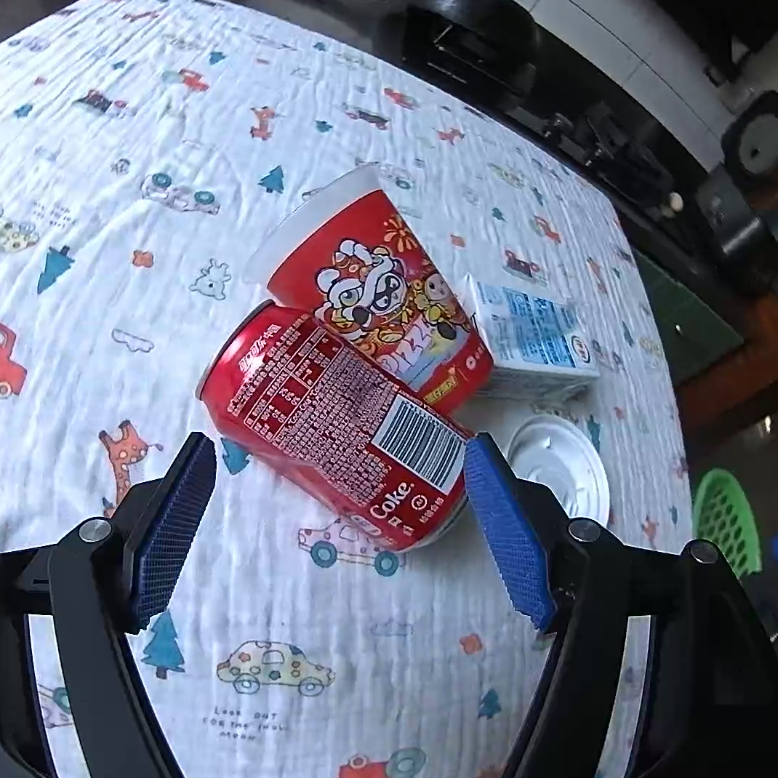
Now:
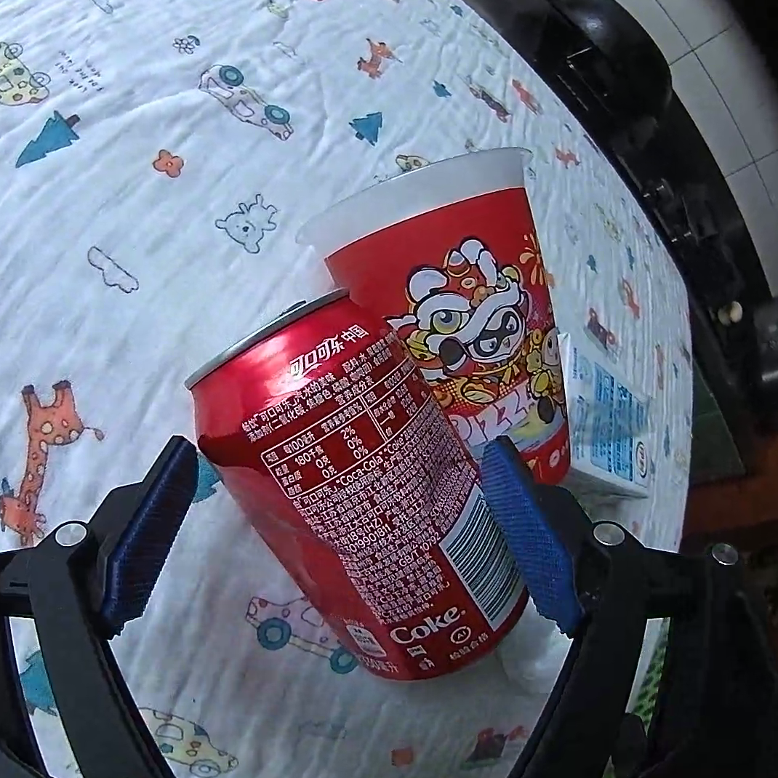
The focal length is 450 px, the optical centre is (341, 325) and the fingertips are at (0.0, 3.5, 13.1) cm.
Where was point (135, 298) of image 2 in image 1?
[154, 354]
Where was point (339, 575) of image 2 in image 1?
[323, 482]
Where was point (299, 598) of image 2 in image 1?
[334, 522]
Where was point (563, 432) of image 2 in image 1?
[473, 342]
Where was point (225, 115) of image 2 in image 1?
[168, 212]
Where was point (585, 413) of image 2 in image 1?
[504, 326]
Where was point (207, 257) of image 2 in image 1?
[192, 312]
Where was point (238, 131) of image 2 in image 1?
[182, 219]
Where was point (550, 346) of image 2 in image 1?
[433, 287]
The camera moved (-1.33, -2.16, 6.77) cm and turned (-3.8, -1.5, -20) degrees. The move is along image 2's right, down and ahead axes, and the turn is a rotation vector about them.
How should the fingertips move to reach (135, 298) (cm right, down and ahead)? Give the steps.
Match in image 1: (154, 354)
Lens distortion: large, but it has little effect on this depth
Without the rotation = (154, 354) rotated by (3.8, 1.5, 20) degrees = (173, 261)
Parallax in x = 173 - 135 = 38 px
Pixels from centre = 173 - 341 = -168 px
Depth = (focal length · move right - pixels from centre · move ahead) / parallax = (450 · (-1.33) - (-168) · 6.77) / 38 = (-598.5 - (-1137.36)) / 38 = 538.86 / 38 = 14.2 cm
Right of the camera ≈ -7.1 cm
Down from the camera ≈ -0.9 cm
From the fingertips = (right, down, depth) - fingertips = (-7.1, -0.9, 14.2) - (0.0, 3.5, 13.1) = (-7.1, -4.4, 1.1) cm
Between the fingers? no
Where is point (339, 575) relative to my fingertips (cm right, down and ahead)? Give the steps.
Match in image 1: (323, 482)
Lens distortion: too large to triangulate
Depth ≈ 9.7 cm
Right of the camera ≈ 0.0 cm
Down from the camera ≈ 6.0 cm
From the fingertips = (right, down, depth) - fingertips = (0.0, 6.0, 9.7) - (0.0, 3.5, 13.1) = (0.0, 2.5, -3.4) cm
Between the fingers? maybe
